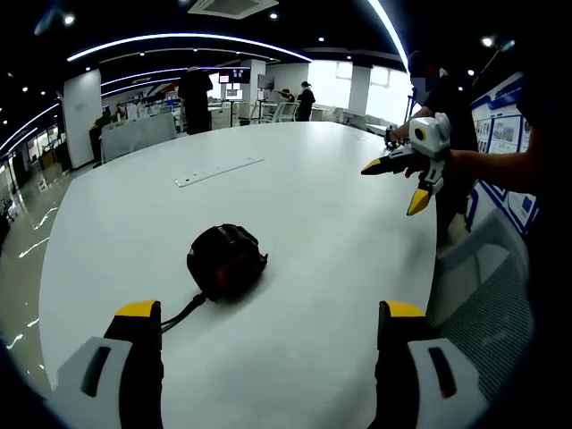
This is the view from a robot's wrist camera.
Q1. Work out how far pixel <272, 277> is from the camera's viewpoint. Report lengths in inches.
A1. 9.8 in.

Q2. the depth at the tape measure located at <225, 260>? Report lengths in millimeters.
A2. 182 mm.

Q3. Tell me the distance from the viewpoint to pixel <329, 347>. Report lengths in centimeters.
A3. 17.0 cm.

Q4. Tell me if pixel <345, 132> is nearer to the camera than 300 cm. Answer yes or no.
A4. Yes.

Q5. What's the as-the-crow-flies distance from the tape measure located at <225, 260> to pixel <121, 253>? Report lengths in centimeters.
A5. 23.0 cm.

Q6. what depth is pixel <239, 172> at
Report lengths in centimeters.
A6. 52.1 cm.

